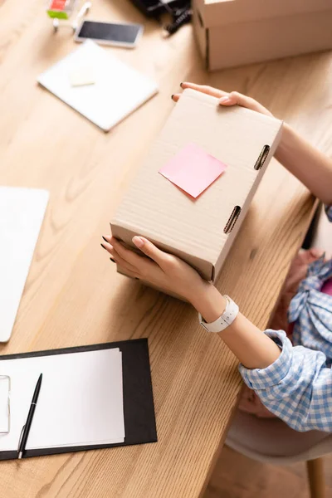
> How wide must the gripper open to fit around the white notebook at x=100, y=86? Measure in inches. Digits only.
5.3
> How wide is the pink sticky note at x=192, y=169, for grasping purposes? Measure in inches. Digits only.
3.1
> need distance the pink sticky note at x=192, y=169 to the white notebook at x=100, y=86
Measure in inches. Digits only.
16.6
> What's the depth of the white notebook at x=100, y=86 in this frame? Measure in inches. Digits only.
56.2
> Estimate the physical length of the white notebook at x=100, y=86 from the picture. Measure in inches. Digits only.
7.8
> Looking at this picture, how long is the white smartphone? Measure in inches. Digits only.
5.2
